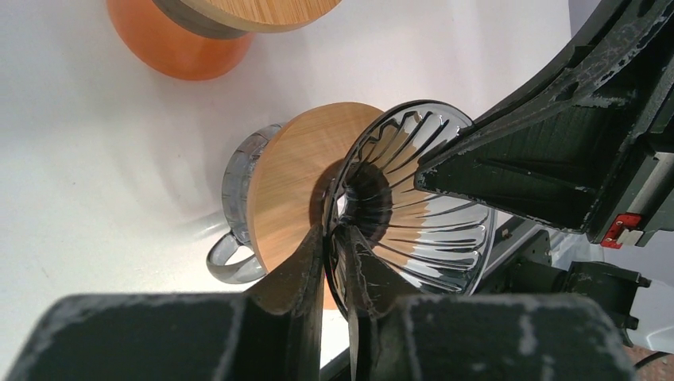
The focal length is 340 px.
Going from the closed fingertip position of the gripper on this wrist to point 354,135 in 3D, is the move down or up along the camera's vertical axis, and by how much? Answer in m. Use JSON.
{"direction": "up", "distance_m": 0.050}

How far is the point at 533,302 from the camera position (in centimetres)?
3.3

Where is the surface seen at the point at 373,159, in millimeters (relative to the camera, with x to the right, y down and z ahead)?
(18, -17, 175)

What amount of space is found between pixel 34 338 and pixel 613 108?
0.171 meters

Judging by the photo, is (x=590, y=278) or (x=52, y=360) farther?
(x=590, y=278)

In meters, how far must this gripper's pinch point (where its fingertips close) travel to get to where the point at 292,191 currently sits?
0.039

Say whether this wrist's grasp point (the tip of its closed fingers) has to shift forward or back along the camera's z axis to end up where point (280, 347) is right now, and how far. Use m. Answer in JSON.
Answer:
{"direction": "back", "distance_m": 0.098}

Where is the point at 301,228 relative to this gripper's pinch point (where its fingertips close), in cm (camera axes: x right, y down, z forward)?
(-1.8, 0.2, 2.9)

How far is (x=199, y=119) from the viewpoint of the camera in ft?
0.810

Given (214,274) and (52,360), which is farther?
(214,274)

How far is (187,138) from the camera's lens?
0.244m

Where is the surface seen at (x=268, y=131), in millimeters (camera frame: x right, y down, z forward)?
(-55, -48, 268)

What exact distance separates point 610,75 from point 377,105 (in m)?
0.231

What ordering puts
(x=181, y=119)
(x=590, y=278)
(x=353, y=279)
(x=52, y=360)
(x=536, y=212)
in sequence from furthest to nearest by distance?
(x=590, y=278) → (x=181, y=119) → (x=536, y=212) → (x=353, y=279) → (x=52, y=360)

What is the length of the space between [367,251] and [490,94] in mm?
404

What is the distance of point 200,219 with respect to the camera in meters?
0.254

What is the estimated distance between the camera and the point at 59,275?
0.689 ft

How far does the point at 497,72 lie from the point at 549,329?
483 millimetres

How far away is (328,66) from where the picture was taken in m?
0.302

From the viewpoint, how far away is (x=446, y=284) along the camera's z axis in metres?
0.188

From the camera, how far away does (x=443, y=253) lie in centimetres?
19.5

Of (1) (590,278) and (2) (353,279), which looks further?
(1) (590,278)

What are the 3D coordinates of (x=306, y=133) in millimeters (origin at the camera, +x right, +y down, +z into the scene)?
(-17, -30, 179)

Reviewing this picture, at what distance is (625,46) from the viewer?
0.377 ft

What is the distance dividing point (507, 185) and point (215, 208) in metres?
0.200

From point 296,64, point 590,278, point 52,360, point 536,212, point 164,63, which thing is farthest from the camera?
point 590,278

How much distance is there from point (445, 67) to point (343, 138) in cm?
25.6
